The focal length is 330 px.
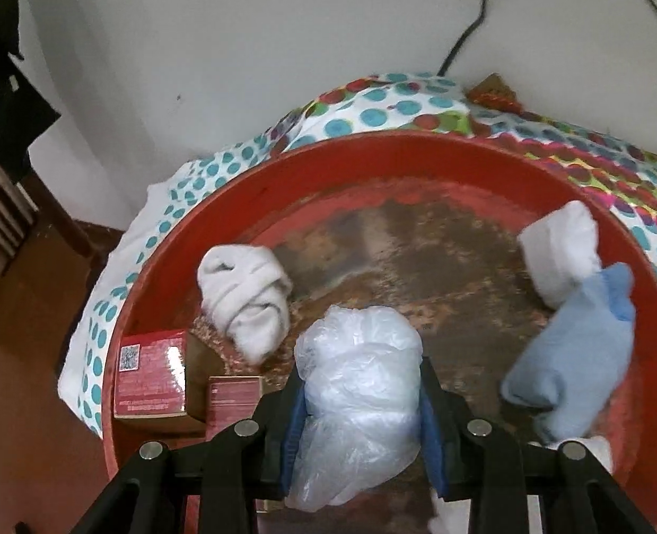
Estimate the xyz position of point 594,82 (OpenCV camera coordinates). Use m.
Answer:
(0.292, -0.218, 0.233)

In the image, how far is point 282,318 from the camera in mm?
171

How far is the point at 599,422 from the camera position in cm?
11.6

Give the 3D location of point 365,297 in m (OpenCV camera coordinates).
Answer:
(0.022, 0.018, 0.189)

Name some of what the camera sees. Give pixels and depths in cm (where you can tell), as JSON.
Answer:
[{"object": "bunched clear plastic bag", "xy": [359, 384]}, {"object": "round red tray", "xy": [470, 148], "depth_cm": 21.1}, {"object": "rolled white sock", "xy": [245, 294], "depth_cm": 16.5}, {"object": "white roll", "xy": [563, 254], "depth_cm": 13.6}]

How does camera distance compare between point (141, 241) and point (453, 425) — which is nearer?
point (453, 425)

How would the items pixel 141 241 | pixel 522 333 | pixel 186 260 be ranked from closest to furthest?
pixel 522 333
pixel 186 260
pixel 141 241

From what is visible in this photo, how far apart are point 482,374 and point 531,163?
148 millimetres

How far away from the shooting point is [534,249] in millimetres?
155

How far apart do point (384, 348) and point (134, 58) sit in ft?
2.171

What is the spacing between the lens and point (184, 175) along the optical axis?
57.6 cm

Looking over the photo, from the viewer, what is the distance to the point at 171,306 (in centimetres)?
19.1

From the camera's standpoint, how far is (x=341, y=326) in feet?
0.364

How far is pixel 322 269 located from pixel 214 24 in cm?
42.2

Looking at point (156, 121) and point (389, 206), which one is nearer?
point (389, 206)

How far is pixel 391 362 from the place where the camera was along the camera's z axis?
0.097m

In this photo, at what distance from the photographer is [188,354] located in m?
0.134

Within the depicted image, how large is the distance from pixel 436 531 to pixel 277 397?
0.290ft
